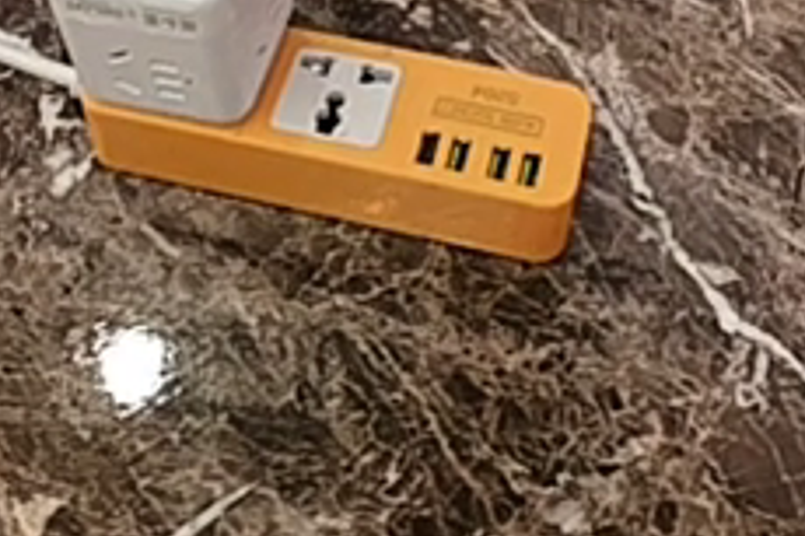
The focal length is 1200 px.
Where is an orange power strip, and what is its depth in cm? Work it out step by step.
Pixel: (369, 134)
Edge pixels: (318, 216), (355, 41)
Apparent size = √((355 - 318)² + (216 - 41)²) = 179 px
Actual size ≈ 5.7 cm
Distance from the camera = focal length × actual size / apparent size = 1200 × 5.7 / 179 = 38.2 cm
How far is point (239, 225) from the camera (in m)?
0.380
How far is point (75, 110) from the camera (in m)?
0.404
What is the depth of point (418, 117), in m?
0.365
